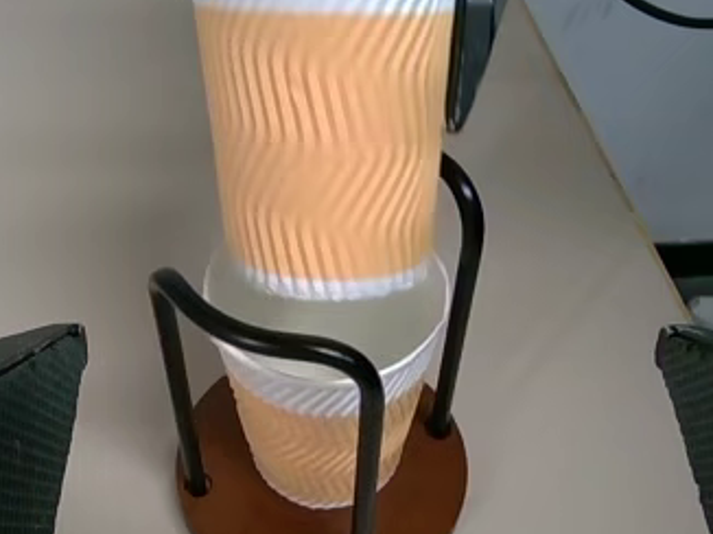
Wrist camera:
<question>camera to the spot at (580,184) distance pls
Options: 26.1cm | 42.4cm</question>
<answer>42.4cm</answer>
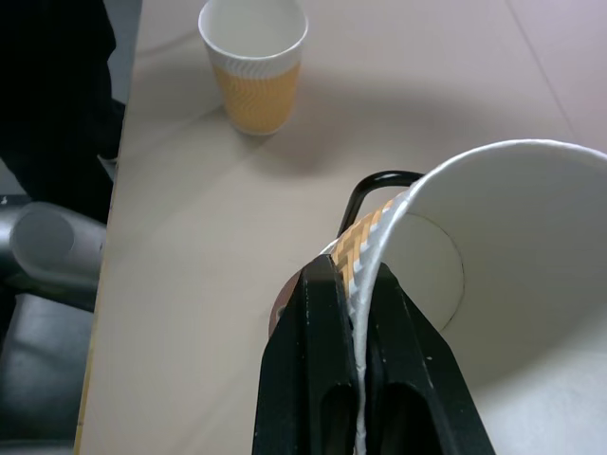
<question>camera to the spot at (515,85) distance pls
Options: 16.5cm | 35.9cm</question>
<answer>35.9cm</answer>
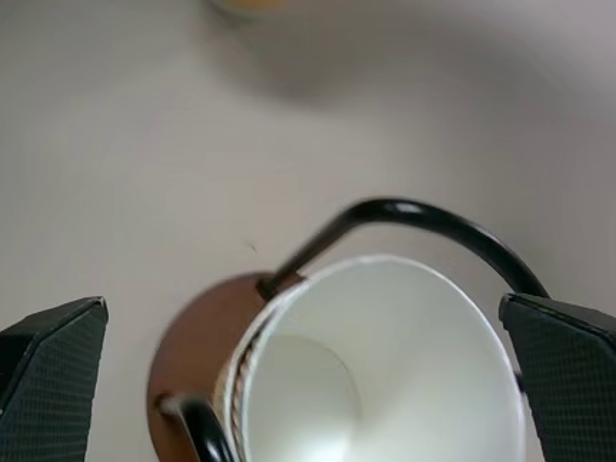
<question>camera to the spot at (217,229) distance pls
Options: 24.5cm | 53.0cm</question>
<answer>24.5cm</answer>
